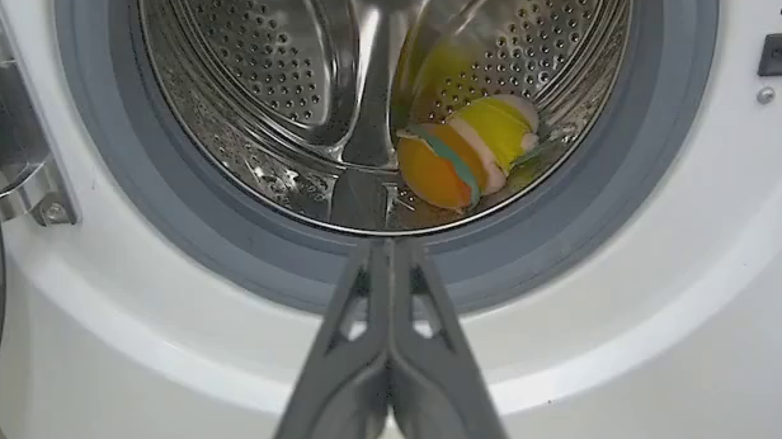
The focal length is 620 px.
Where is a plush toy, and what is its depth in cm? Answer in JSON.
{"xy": [461, 152], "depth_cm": 67.2}
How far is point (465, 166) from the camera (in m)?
0.65
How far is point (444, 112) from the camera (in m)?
0.75
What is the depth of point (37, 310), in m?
0.40
